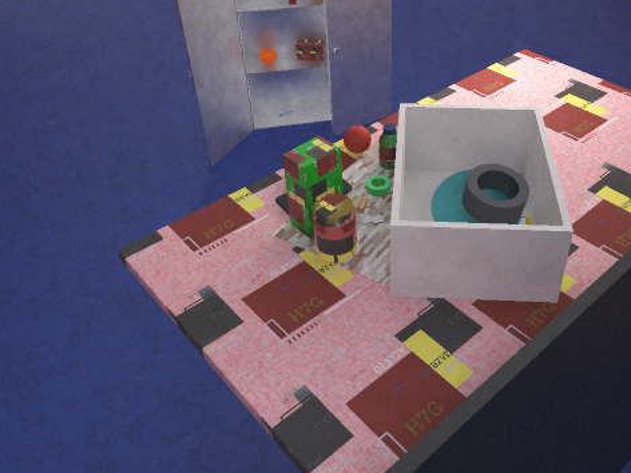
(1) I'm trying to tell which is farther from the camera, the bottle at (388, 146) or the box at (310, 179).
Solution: The bottle is the farther one.
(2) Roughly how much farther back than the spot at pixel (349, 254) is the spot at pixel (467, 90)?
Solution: 47 cm farther.
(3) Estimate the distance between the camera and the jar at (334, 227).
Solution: The jar at (334, 227) sits about 117 cm away.
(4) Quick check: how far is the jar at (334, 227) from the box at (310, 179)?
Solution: It comes to 11 cm.
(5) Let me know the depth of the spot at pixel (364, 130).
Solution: 147 cm or so.
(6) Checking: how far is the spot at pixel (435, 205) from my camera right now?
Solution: About 118 cm from the camera.
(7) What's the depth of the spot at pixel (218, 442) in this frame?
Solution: About 194 cm from the camera.
